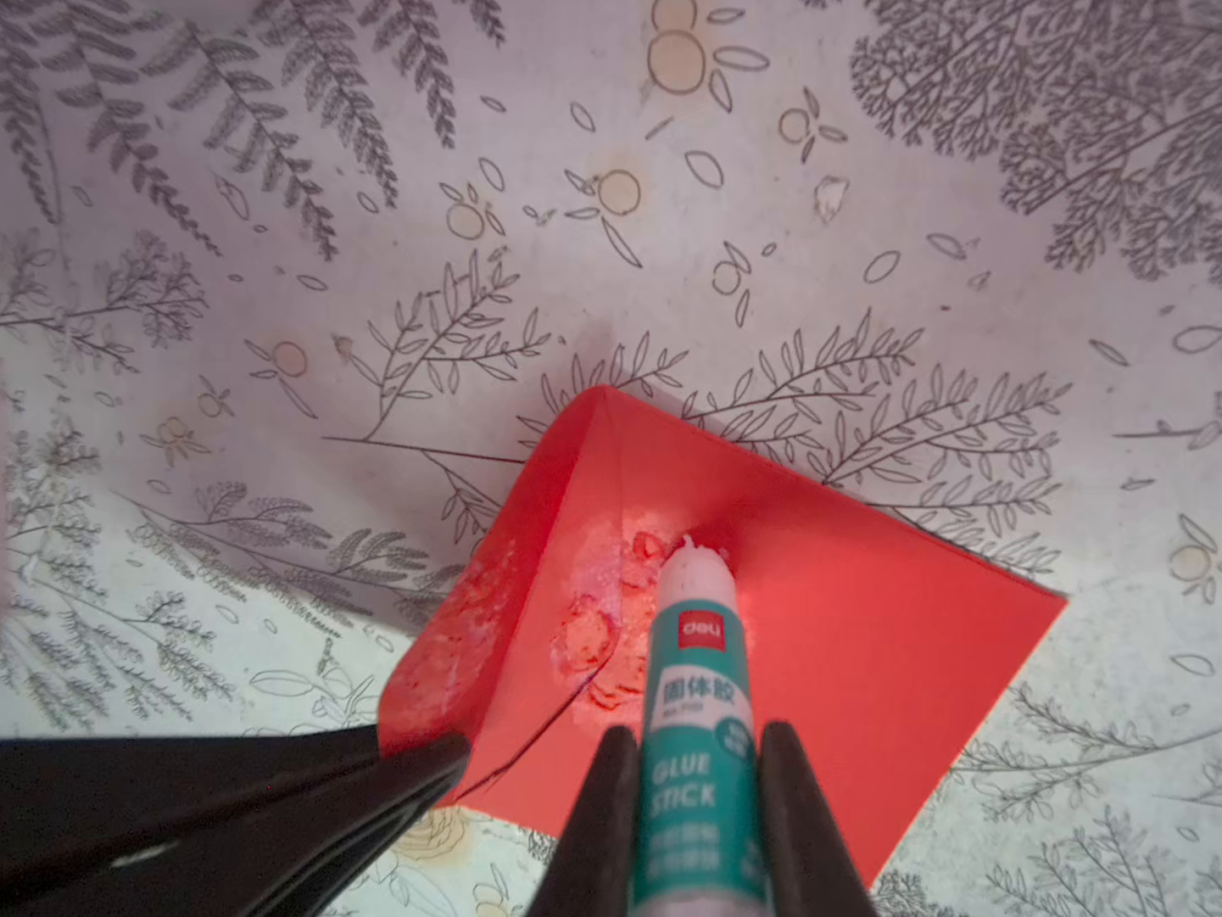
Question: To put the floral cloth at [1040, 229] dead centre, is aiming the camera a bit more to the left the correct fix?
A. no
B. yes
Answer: A

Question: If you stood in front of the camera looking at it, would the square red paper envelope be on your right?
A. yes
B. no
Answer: B

